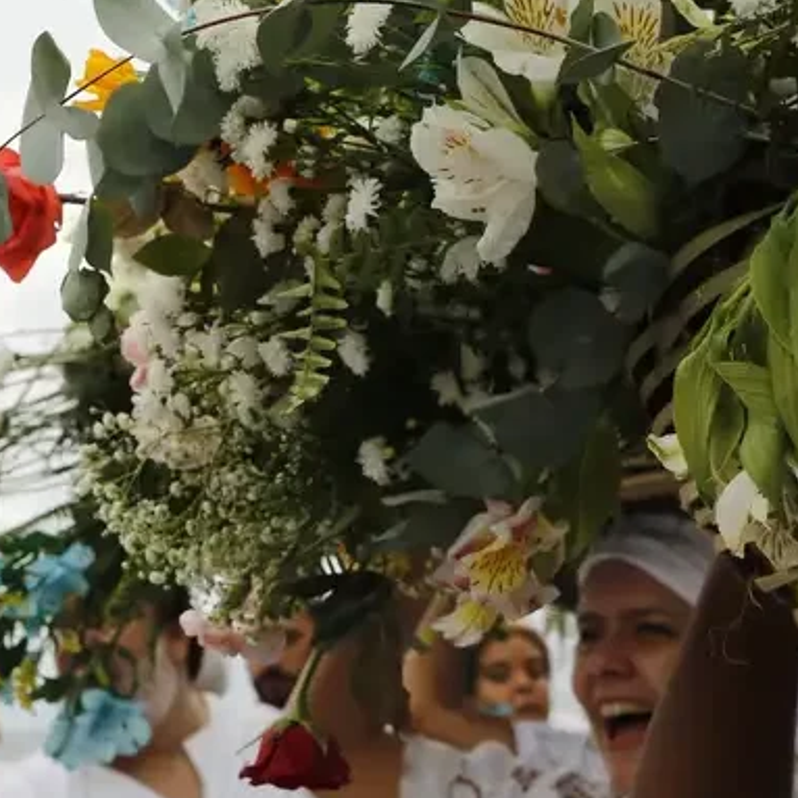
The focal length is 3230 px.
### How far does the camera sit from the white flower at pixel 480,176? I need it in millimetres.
1691mm.

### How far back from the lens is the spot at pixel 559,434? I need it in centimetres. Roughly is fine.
174cm.

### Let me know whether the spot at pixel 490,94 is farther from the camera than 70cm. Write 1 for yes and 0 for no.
1

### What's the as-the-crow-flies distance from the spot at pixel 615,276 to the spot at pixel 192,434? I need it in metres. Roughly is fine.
0.28m.

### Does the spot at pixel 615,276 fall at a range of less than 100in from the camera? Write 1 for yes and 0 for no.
1

